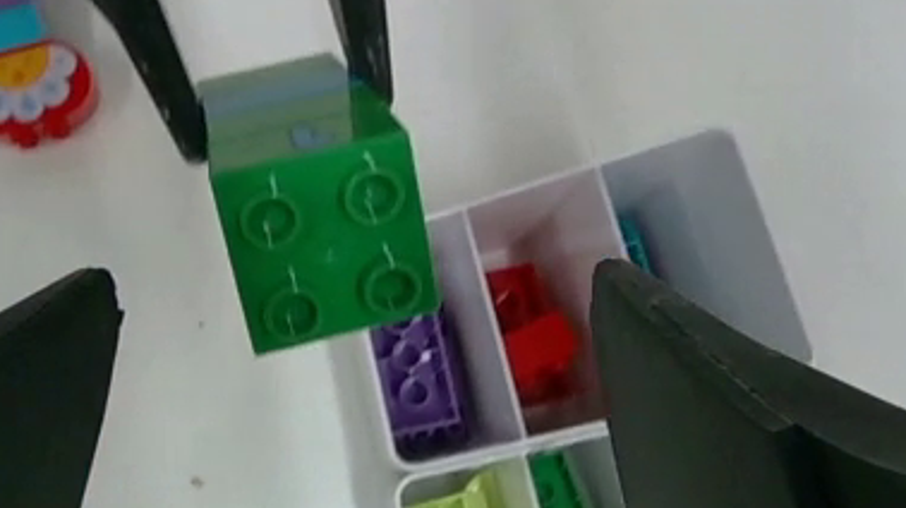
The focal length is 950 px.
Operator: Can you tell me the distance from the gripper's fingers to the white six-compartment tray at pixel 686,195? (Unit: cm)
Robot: About 27.4cm.
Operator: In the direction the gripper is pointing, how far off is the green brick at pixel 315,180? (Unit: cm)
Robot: About 1.1cm.
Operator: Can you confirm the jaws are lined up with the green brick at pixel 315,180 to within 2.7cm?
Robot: Yes.
